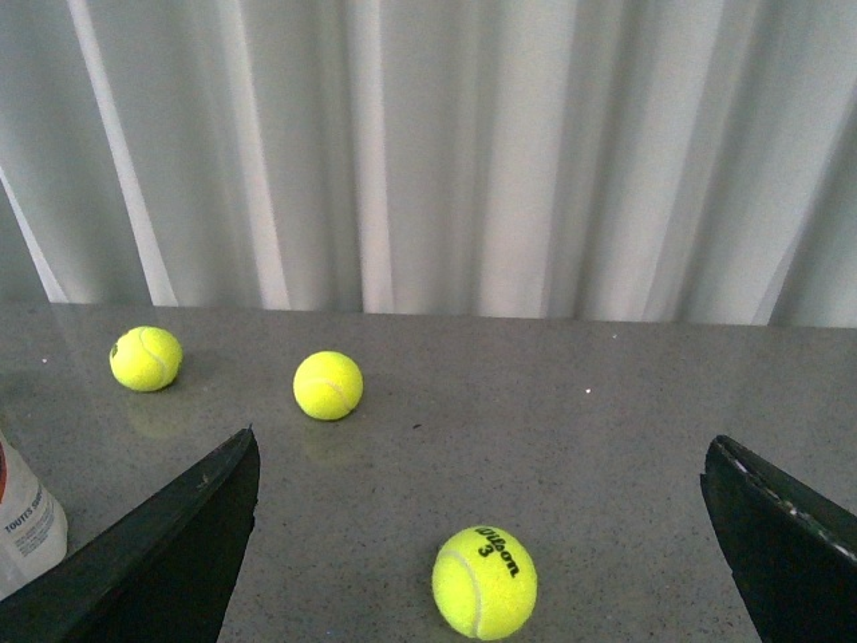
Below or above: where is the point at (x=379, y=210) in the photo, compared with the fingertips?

In the photo, the point at (x=379, y=210) is above the fingertips.

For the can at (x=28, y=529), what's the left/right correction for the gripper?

Roughly 11 in to the left.

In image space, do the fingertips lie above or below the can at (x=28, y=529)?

In the frame, the fingertips are above the can at (x=28, y=529).

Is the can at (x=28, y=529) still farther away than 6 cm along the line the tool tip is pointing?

yep

